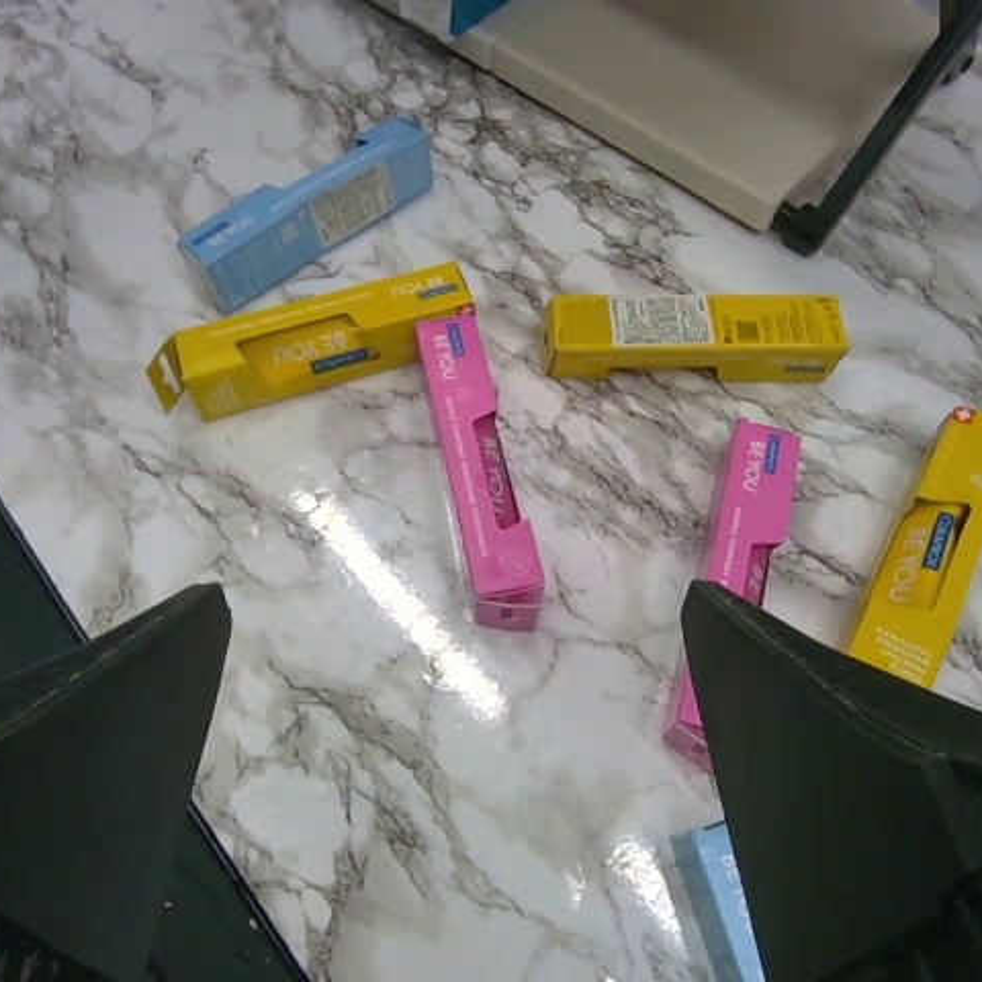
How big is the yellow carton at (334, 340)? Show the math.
Real size ≈ 17.5 cm
Endpoints: (152, 386), (472, 306)
Size in the image = √((472 − 152)² + (386 − 306)²) = 330 px
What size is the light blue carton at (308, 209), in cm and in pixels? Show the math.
Real size ≈ 15.9 cm
Endpoints: (206, 273), (426, 136)
Size in the image = √((426 − 206)² + (273 − 136)²) = 259 px
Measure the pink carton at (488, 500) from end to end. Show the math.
Real size ≈ 16.8 cm
Endpoints: (449, 317), (516, 630)
Size in the image = √((516 − 449)² + (630 − 317)²) = 320 px
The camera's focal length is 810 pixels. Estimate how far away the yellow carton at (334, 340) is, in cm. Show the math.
Depth = focal length × real size ÷ size in the image = 810 × 17.5 ÷ 330 = 43.0 cm
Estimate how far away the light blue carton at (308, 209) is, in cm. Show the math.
Depth = focal length × real size ÷ size in the image = 810 × 15.9 ÷ 259 = 49.7 cm
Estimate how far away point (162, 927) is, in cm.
33.2
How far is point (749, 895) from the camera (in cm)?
11.3
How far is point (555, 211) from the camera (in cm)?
51.8
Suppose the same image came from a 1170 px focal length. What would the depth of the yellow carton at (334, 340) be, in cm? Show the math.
Depth = focal length × real size ÷ size in the image = 1170 × 17.5 ÷ 330 = 62.0 cm
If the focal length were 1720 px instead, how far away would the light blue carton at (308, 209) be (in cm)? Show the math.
Depth = focal length × real size ÷ size in the image = 1720 × 15.9 ÷ 259 = 105.6 cm
